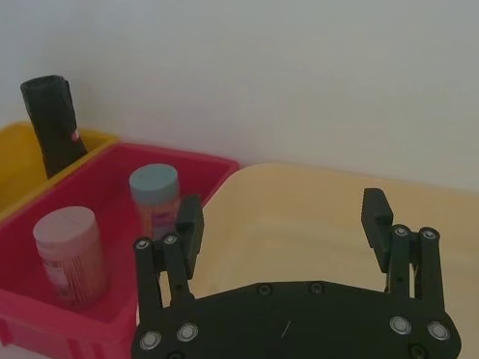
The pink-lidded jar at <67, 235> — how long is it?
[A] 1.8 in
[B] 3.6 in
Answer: [B] 3.6 in
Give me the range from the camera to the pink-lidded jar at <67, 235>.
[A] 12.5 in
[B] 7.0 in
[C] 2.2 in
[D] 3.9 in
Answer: [A] 12.5 in
